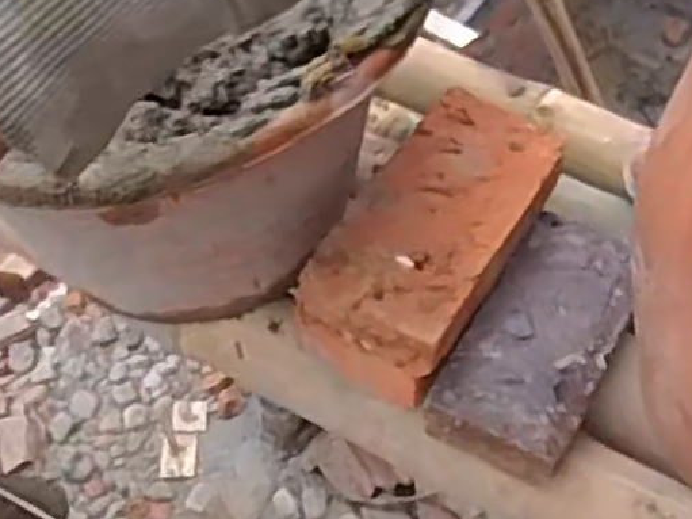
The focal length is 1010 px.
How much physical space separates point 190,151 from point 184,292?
0.156 m

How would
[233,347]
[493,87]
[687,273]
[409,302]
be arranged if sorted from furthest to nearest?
[493,87] → [233,347] → [409,302] → [687,273]

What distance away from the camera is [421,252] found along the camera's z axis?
1.701ft

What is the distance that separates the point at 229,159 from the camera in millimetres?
416

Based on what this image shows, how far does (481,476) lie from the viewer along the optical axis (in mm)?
556

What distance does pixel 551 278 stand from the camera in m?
0.568

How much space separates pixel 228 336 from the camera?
23.66 inches

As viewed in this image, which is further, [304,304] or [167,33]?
[304,304]

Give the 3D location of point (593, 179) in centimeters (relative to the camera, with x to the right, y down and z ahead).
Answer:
(17.4, -5.6, 69.9)

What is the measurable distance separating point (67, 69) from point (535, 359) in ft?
1.157

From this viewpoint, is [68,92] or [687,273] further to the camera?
[68,92]

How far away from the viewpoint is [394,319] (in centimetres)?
49.2

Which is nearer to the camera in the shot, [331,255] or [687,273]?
[687,273]

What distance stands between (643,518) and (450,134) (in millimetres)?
232

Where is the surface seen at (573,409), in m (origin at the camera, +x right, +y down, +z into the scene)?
(0.120, 0.080, 0.528)

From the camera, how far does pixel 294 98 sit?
0.424 meters

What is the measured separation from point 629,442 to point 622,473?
3.9cm

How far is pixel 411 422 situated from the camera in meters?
0.572

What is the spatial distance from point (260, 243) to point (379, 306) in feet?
0.258

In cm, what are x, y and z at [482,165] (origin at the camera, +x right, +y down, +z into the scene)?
(7.5, -5.1, 55.1)

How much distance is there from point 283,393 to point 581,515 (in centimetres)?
18.1

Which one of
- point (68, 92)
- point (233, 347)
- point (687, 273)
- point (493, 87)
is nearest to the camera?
point (687, 273)

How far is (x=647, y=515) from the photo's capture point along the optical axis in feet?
1.715
